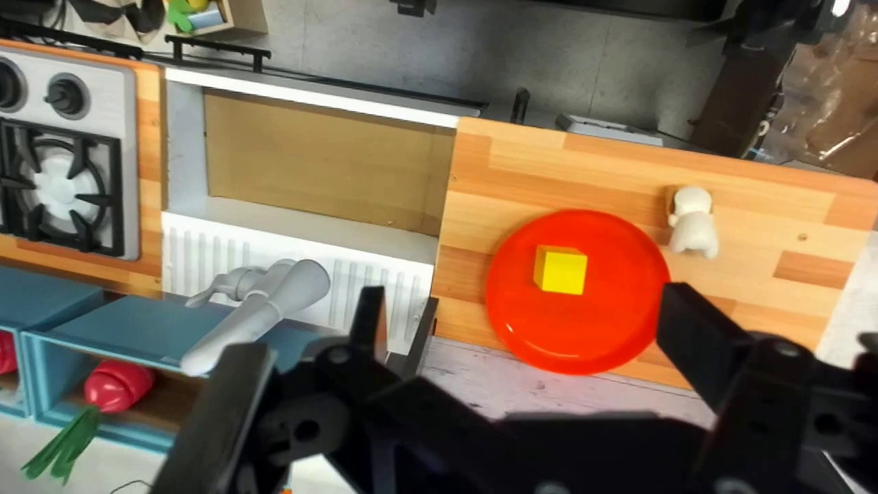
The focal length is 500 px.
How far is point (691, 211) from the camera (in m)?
0.470
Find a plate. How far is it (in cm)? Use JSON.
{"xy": [603, 326], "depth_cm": 54.3}
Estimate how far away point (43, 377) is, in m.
0.499
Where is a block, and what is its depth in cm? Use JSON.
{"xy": [563, 272], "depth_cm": 50.4}
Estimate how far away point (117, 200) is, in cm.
59.2
